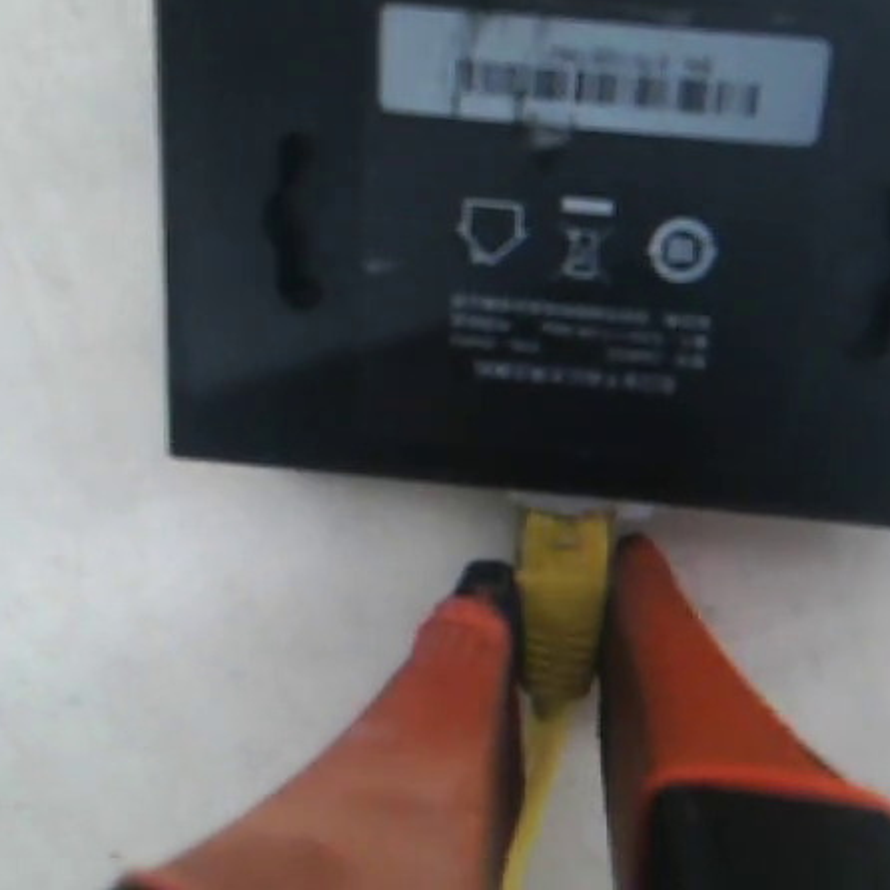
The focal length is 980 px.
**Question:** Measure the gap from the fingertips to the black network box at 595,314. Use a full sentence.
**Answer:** From the fingertips, the distance to the black network box at 595,314 comes to 0.047 m.

